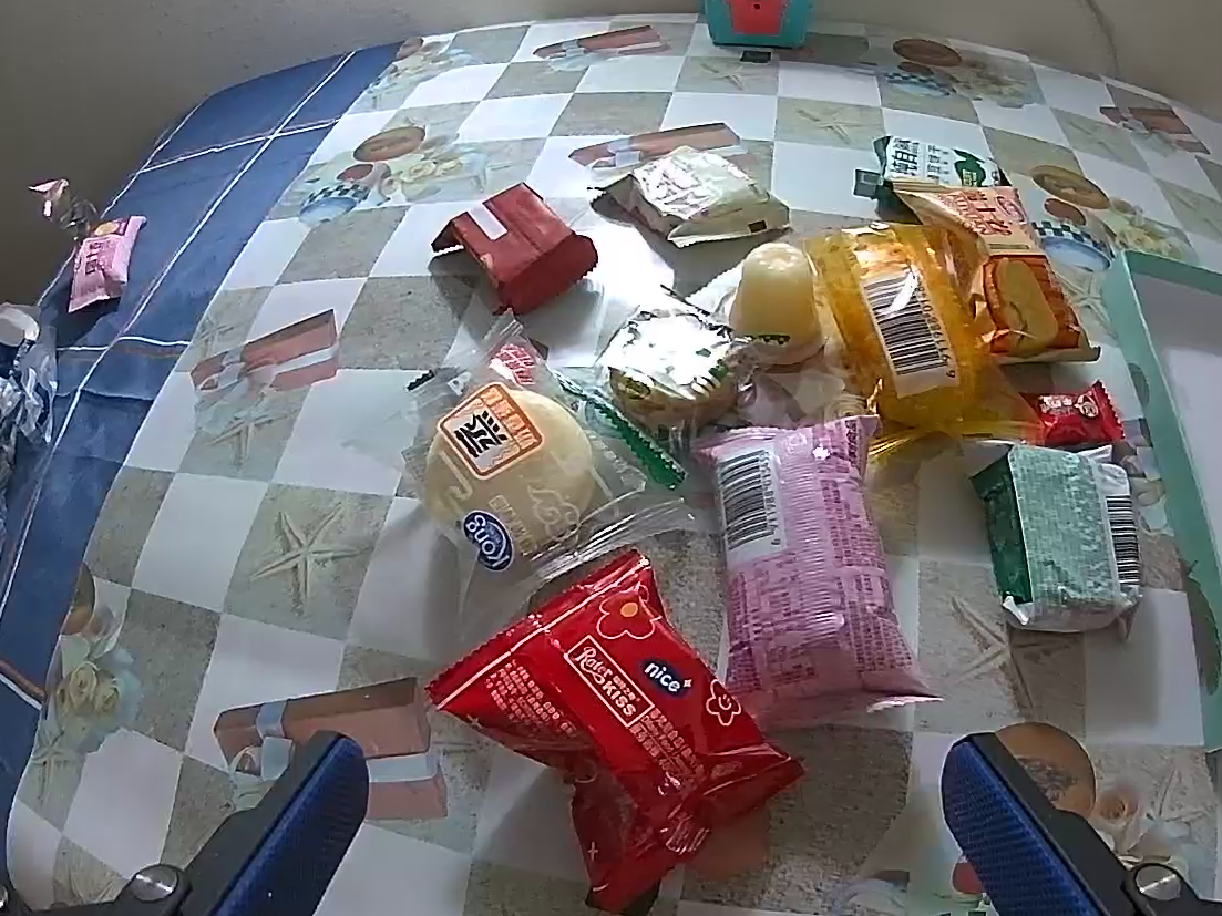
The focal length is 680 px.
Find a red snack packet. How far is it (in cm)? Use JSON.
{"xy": [588, 683], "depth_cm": 17.6}
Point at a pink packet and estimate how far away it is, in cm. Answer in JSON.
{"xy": [817, 644], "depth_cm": 18.1}
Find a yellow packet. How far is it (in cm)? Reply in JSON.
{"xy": [915, 353], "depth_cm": 21.8}
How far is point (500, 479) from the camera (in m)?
0.21
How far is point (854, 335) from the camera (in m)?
0.24
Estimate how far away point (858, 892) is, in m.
0.18
